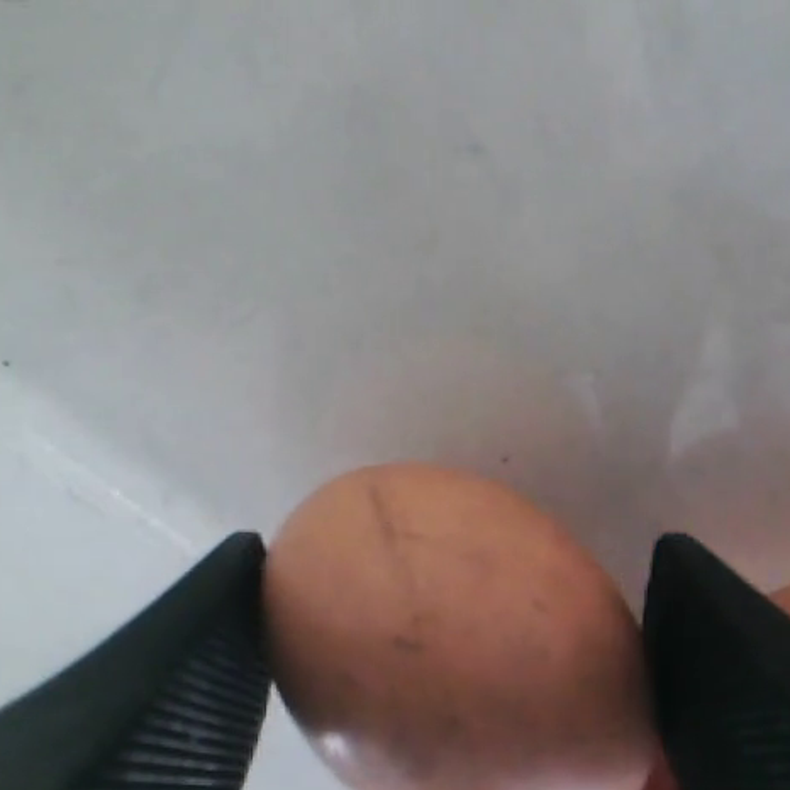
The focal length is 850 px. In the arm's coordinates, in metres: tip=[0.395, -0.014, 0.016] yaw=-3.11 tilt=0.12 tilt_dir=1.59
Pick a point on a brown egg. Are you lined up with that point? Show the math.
Brown egg: pixel (456, 651)
Where the gripper would land: (467, 613)
Gap right in the picture ≈ -0.002 m
Gap up in the picture ≈ 0.010 m (measured in the arm's xy plane; from this camera angle, the point appears below the landing spot)
Picture right, in the arm's axes = (cos(yaw), sin(yaw)) = (cos(-3.11), sin(-3.11)) = (-1.000, -0.032)
Picture up, in the arm's axes = (-sin(yaw), cos(yaw)) = (0.032, -1.000)
Move = gap right × picture right + gap up × picture up = -0.002 × (-1.000, -0.032) + 0.010 × (0.032, -1.000) = (0.002, -0.010) m
Target = tip + move = (0.395, -0.014) + (0.002, -0.010) = (0.397, -0.024) m
Length of the move = √(0.002² + (-0.010)²) = 0.010 m
Lined up (within 0.02 m)? 0.010 < 0.02, so yes
